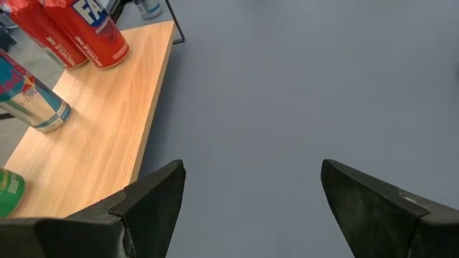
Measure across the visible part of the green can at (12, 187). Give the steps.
Actual size ≈ 4.3 cm
Endpoints: (12, 172), (12, 211)
Apparent size = 211 - 172 = 39 px
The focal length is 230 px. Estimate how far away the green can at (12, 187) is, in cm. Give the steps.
Distance from the camera = focal length · actual size / apparent size = 230 · 4.3 / 39 = 25.4 cm
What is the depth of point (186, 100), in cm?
37.4
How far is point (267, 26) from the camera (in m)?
0.443
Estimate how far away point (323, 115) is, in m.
0.304
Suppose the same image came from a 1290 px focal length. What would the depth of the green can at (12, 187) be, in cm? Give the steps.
Distance from the camera = focal length · actual size / apparent size = 1290 · 4.3 / 39 = 142.2 cm
